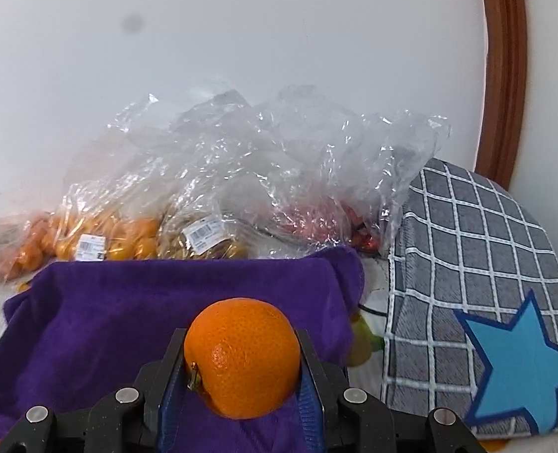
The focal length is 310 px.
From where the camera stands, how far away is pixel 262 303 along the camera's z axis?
0.102 metres

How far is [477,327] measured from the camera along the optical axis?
23.0 centimetres

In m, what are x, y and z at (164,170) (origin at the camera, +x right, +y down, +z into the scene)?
(-0.147, -0.076, 0.374)

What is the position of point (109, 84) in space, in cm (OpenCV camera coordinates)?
(-22.5, -20.5, 34.5)

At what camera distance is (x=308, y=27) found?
1.149ft

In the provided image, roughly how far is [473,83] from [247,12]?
14.97 inches

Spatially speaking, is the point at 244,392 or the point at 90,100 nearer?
the point at 244,392

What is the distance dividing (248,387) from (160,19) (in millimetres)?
423

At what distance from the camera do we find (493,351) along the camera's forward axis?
0.207 m

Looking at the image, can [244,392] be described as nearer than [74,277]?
Yes

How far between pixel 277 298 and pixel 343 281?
0.066 m

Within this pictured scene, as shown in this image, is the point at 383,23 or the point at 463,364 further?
the point at 383,23

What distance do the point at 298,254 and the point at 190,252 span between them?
0.119m

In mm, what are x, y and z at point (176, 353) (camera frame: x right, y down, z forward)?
(-33, 41, 89)

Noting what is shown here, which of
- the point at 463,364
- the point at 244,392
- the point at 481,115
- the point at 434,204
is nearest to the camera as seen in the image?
the point at 244,392

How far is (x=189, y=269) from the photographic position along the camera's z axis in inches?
11.67

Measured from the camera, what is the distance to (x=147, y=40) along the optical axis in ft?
1.066

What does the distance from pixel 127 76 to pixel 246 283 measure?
31.9 cm

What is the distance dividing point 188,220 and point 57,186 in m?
0.262

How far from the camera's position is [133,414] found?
6.0 cm

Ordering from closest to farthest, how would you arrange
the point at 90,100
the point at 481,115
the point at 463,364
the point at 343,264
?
1. the point at 463,364
2. the point at 343,264
3. the point at 90,100
4. the point at 481,115

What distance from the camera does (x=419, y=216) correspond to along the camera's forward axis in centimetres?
30.0

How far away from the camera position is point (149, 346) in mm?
246
